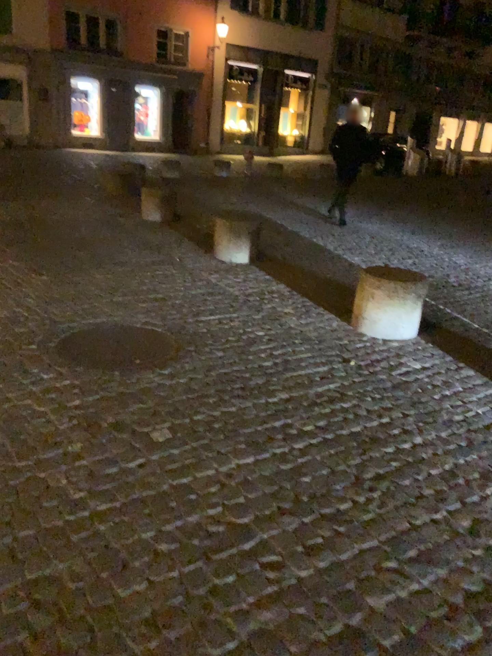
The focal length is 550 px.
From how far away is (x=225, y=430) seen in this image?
8.44 ft

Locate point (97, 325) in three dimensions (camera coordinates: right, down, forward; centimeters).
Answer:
(-99, 3, 365)

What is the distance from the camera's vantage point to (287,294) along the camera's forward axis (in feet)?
15.7

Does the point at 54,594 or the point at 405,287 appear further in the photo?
the point at 405,287

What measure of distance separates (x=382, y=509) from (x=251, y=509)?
1.69 feet

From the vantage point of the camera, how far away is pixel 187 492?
2119 millimetres

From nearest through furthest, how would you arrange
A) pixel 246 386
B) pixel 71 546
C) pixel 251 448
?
pixel 71 546
pixel 251 448
pixel 246 386

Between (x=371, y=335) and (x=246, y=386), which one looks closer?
(x=246, y=386)

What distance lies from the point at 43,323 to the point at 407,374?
238 centimetres

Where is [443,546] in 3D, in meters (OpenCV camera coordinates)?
(0.72, 0.81, 1.97)

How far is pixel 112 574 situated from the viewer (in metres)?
1.71

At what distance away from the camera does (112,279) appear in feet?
15.4

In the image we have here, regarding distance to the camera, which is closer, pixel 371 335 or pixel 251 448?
pixel 251 448

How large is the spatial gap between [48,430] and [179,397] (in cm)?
67

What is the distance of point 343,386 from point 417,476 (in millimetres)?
848

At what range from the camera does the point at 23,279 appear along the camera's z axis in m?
4.44

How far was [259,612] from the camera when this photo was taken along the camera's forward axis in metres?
1.62

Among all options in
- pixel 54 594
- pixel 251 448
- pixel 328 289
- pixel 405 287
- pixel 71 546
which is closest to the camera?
pixel 54 594

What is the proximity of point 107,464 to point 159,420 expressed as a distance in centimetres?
41

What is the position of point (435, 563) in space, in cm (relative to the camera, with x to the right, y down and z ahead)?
(66, 84, 188)

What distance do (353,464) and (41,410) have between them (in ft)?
4.85

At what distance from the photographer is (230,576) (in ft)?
5.71

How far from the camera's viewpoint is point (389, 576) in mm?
1801
